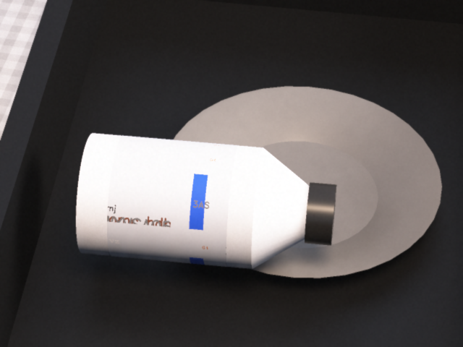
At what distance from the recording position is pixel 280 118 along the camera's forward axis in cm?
90.5

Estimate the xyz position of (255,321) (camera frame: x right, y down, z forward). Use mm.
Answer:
(12, 73, 809)

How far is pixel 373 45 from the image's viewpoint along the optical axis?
972 mm

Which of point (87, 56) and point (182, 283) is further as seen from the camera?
point (87, 56)

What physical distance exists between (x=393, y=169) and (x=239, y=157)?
12.6 centimetres

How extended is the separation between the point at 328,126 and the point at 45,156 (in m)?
0.16

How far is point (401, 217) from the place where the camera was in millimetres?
849

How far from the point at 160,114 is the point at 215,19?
0.09 m

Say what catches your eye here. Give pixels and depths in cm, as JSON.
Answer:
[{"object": "bottle", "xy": [194, 202], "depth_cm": 77.3}]

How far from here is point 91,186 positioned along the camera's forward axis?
77.8 centimetres

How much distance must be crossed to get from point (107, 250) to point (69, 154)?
11.6 centimetres

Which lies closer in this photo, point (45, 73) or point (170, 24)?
point (45, 73)

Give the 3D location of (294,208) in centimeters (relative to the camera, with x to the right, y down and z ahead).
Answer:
(3.0, 1.7, 78.2)

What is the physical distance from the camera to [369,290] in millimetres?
826

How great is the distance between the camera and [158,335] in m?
0.80

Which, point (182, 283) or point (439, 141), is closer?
point (182, 283)

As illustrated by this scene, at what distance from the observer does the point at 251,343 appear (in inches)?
31.42

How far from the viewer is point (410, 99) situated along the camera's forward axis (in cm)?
93.6
